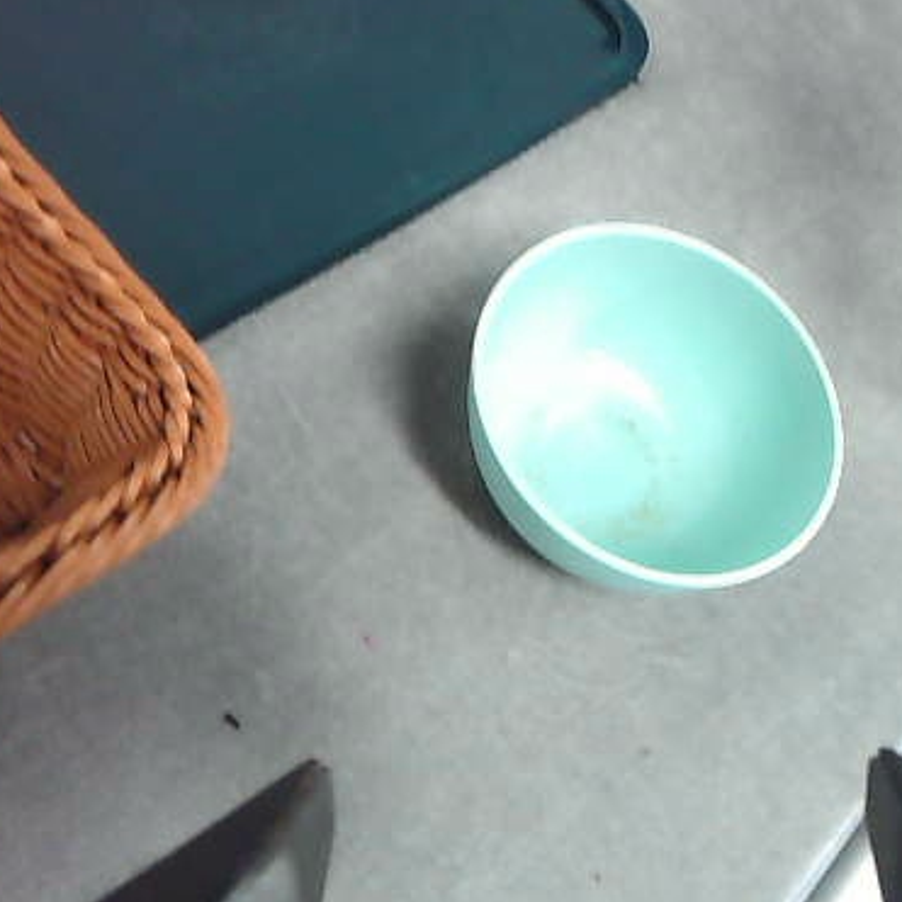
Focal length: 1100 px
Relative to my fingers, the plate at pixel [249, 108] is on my left.
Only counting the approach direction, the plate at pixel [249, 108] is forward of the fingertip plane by 11.5 in.
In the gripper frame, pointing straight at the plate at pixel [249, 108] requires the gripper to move up.
